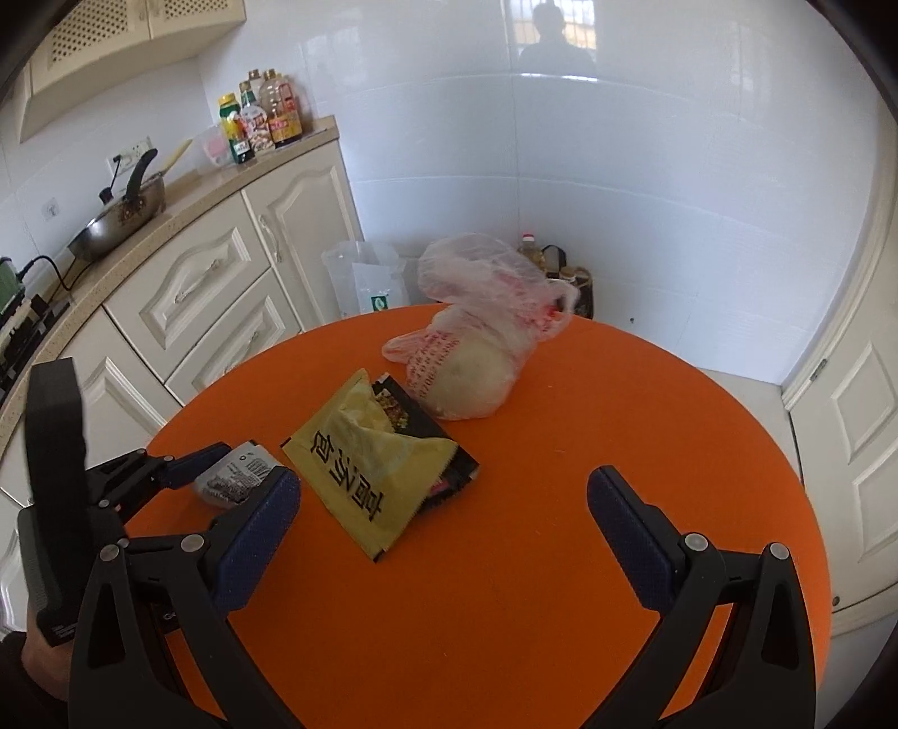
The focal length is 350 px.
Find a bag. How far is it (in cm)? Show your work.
Pixel: (477, 358)
Edge pixels: (422, 406), (519, 252)
Size in pixels = √((519 - 422)² + (406 - 252)²) = 182 px
True size ≈ 10.7 cm
Depth = focal length × true size / size in pixels = 350 × 10.7 / 182 = 20.6 cm
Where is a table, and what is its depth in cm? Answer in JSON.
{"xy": [617, 404], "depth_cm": 20.0}
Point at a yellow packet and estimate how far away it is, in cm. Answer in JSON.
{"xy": [370, 465], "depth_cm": 17.2}
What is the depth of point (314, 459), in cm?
20.0
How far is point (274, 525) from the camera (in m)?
0.08
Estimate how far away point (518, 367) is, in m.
0.20
